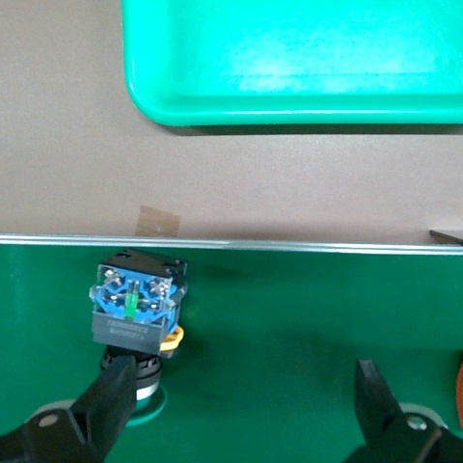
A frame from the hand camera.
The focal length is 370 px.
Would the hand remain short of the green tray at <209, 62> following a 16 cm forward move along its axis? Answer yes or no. No
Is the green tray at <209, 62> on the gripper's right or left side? Left
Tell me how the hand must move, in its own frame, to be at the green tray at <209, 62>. 3.0 cm to the left, 16.2 cm up, 10.0 cm forward
